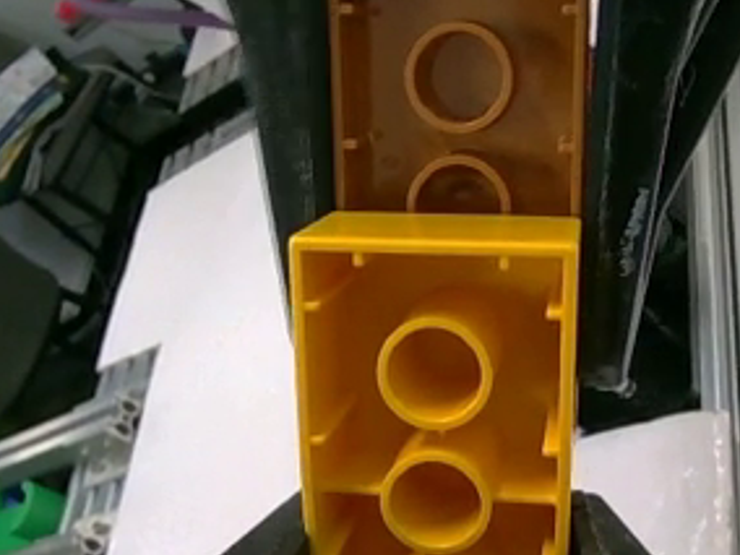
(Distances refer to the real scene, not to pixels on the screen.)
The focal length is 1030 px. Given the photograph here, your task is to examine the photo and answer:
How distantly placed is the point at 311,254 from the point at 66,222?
276.1 cm

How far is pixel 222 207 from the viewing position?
942 millimetres

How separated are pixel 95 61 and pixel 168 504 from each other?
7.107 ft

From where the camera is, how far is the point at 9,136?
2.611 metres

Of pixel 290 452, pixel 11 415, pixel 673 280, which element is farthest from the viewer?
pixel 11 415

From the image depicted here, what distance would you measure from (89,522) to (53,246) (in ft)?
7.066

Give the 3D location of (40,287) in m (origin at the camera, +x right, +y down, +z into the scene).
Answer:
(-0.689, 0.028, 2.255)

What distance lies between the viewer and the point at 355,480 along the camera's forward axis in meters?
0.122

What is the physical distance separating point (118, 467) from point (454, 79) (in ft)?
2.459

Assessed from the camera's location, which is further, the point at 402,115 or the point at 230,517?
the point at 230,517

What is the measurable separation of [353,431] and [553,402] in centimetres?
2.5

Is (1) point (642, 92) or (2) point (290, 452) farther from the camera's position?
(2) point (290, 452)

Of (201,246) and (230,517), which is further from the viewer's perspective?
(201,246)

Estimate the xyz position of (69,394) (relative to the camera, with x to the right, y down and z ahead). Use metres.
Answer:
(-0.644, 0.258, 2.279)

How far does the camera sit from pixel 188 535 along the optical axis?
72.1 cm

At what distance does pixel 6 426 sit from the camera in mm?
2215

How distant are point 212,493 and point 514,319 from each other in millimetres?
637

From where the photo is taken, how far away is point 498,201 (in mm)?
131

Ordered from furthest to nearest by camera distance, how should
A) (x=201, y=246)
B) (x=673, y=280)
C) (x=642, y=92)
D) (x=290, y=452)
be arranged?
(x=201, y=246), (x=290, y=452), (x=673, y=280), (x=642, y=92)

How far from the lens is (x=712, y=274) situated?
50.2 centimetres

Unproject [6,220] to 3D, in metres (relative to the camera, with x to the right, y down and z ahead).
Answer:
(-0.926, -0.140, 2.775)

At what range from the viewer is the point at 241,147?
97.5cm

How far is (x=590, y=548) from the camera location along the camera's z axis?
112 mm
